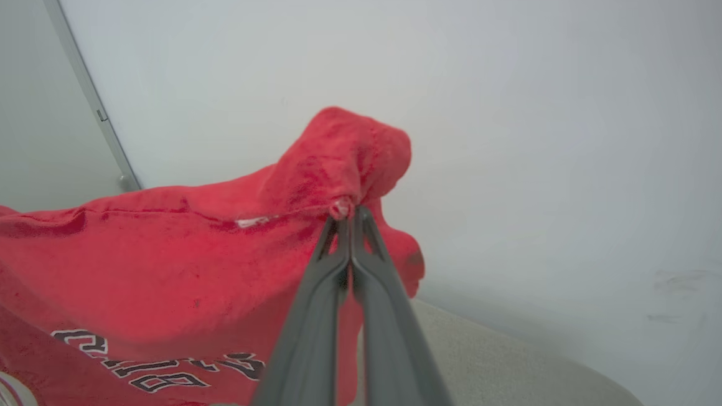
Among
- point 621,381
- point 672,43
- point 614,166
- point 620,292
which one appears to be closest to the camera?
point 672,43

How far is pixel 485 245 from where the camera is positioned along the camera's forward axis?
23.50 inches

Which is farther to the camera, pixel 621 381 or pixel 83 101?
pixel 83 101

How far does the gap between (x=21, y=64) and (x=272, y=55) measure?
0.694 metres

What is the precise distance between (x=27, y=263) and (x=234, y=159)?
0.582 metres

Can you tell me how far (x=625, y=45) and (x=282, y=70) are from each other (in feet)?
1.655

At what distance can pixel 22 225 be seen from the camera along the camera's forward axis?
0.174 m

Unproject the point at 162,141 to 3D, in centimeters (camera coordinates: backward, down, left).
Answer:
(-80.1, -17.0, 54.5)

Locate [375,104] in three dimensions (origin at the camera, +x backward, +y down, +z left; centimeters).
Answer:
(-52.3, -16.9, -2.4)

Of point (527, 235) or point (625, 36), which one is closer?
point (625, 36)

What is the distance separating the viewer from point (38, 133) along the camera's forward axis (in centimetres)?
74.4

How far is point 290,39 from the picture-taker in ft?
1.693

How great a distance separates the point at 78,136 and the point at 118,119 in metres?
0.142

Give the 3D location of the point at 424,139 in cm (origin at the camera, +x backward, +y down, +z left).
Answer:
(-52.5, -10.8, -10.8)

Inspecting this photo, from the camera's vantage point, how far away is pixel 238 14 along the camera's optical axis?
1.718 feet

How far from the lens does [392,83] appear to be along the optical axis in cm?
49.5

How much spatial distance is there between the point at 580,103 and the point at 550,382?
1.312 ft

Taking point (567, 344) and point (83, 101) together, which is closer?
point (567, 344)

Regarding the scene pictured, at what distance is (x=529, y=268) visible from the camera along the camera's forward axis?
1.928 ft

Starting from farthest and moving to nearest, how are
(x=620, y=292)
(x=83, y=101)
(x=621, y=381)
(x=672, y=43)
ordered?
(x=83, y=101), (x=621, y=381), (x=620, y=292), (x=672, y=43)

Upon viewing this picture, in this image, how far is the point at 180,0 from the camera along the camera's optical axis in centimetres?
54.7

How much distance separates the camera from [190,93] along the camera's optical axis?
66.4 centimetres

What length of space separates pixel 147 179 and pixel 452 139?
93.5 centimetres
